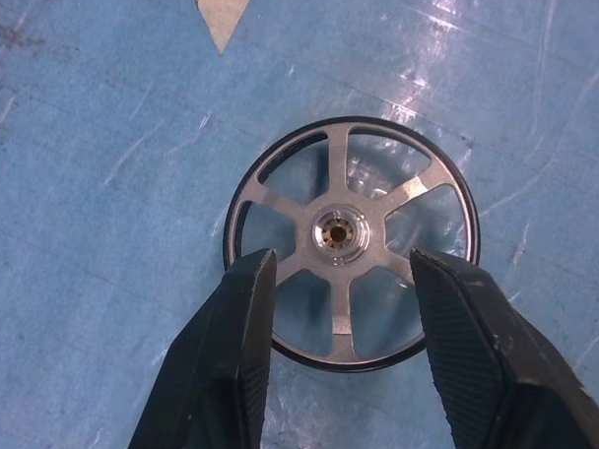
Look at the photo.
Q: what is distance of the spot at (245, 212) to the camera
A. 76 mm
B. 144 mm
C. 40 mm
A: B.
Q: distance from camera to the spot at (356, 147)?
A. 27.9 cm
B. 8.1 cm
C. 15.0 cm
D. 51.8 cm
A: C.
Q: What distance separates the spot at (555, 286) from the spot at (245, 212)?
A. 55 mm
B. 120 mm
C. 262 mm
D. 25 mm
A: B.
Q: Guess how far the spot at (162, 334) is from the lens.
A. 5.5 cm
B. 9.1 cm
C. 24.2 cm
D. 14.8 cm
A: D.
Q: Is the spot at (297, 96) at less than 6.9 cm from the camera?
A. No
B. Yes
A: A.
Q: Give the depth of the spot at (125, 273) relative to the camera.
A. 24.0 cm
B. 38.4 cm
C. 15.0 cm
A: C.
